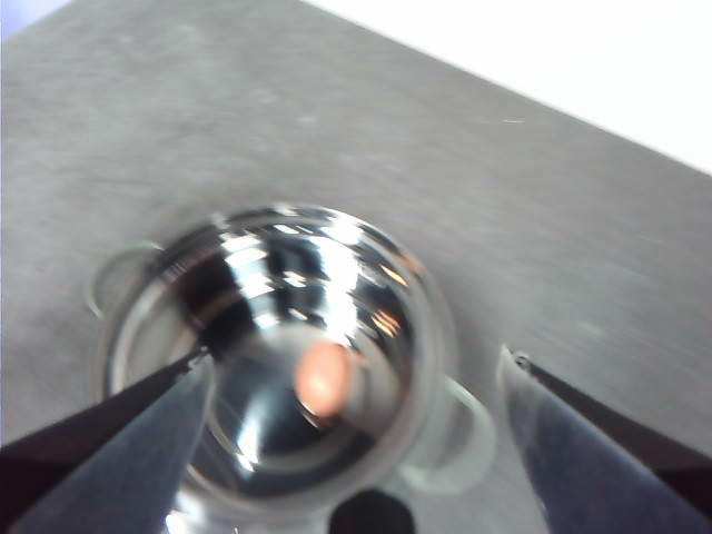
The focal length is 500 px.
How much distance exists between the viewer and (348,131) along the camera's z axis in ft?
2.027

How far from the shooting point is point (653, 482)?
0.251 ft

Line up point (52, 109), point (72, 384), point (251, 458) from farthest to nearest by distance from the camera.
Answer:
1. point (52, 109)
2. point (72, 384)
3. point (251, 458)

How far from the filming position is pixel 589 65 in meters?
0.598

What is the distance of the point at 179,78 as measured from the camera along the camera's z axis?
65.2 centimetres

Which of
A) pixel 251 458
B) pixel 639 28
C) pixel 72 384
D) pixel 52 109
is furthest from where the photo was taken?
pixel 52 109

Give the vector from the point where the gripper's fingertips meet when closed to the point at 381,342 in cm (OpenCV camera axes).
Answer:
(1.2, 3.3, 28.5)

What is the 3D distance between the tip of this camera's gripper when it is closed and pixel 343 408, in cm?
30.4

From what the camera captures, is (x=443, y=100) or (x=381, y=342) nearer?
(x=381, y=342)

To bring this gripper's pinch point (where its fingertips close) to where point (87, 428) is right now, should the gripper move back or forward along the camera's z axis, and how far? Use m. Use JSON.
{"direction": "back", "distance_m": 0.038}

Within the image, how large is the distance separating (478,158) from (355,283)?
293 mm

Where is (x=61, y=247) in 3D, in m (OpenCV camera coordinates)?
(-0.311, -0.018, 0.518)

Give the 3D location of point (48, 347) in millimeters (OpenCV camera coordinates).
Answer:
(-292, 76, 464)

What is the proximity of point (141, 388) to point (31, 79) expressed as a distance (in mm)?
710

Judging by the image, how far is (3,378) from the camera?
448 millimetres

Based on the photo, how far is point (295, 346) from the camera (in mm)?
447

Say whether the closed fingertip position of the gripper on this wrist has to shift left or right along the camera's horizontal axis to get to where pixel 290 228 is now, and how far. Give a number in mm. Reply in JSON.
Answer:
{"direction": "left", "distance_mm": 56}

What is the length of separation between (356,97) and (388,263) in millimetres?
363

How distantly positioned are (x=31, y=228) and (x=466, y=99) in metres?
0.528

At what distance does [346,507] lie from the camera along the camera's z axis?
357mm

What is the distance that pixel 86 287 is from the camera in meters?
0.496

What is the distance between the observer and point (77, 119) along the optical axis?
23.93 inches

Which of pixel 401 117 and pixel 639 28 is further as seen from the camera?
pixel 401 117

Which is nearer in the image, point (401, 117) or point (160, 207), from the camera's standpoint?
point (160, 207)

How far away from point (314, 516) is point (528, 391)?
0.212m

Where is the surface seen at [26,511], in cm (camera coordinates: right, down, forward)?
(-4.4, 3.2, 6.4)

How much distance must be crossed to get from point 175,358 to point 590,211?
18.05 inches
